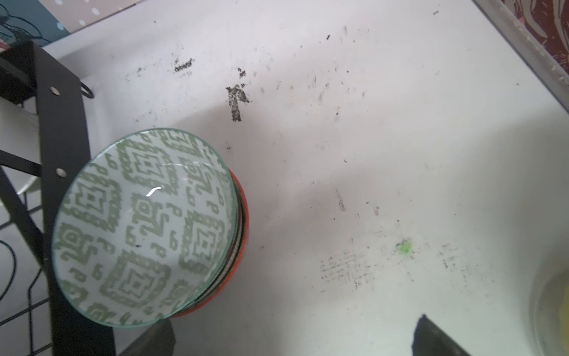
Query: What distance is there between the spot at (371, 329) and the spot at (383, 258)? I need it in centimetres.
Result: Approx. 5.3 centimetres
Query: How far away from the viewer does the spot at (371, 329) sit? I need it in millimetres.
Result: Approx. 188 millimetres
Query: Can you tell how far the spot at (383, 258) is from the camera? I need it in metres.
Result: Approx. 0.204 metres
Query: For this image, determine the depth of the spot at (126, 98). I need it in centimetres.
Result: Approx. 32.0 centimetres
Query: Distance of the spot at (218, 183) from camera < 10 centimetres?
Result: No
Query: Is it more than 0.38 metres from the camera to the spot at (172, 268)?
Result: No
